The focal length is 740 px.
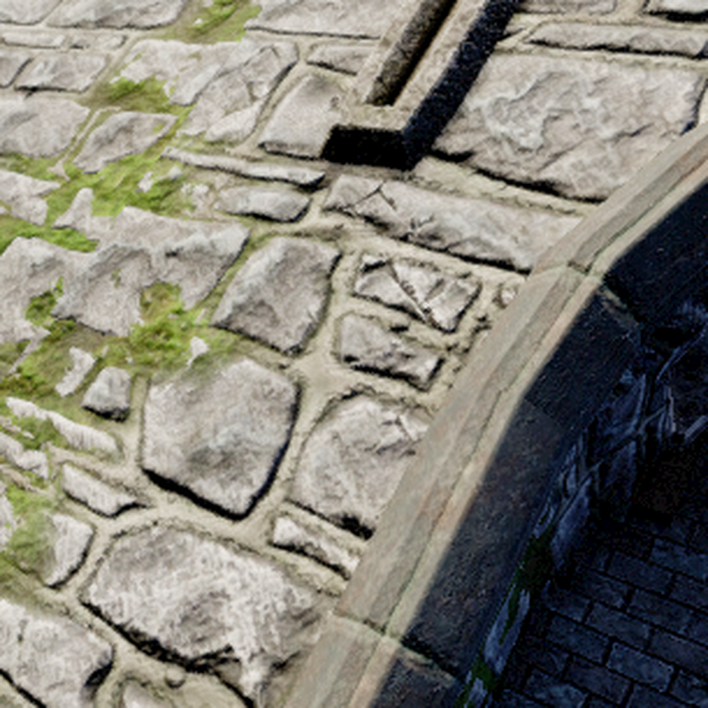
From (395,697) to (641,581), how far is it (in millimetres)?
3110

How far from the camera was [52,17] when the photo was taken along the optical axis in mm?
5723

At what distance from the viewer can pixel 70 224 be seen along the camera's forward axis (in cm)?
432

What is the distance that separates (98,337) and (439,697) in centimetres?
242

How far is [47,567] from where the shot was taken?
3026mm

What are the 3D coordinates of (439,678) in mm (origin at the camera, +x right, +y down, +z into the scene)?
(268, 1035, 2299)

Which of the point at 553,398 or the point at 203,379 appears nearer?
the point at 553,398

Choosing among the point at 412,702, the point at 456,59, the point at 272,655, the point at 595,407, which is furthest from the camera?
the point at 456,59

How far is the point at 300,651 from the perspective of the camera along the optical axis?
2.57 metres

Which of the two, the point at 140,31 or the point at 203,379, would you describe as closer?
the point at 203,379

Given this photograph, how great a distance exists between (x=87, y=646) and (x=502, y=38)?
3.50 metres

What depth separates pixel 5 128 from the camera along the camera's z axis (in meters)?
5.09

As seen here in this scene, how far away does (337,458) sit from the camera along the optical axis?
9.70ft

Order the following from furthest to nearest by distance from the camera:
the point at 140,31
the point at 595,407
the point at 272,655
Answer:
the point at 140,31 → the point at 595,407 → the point at 272,655

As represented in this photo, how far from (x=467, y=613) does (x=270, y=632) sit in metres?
0.74

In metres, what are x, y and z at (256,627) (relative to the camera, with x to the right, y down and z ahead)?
(-0.37, 1.02, 2.65)

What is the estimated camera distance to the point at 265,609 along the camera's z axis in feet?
8.79

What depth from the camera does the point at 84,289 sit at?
3928 millimetres

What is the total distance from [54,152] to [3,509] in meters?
2.53

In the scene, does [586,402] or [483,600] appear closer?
[483,600]

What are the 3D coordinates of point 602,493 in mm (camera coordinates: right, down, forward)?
(1499, 876, 4694)

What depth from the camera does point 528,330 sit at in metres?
2.78

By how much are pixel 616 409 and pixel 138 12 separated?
4.15 meters
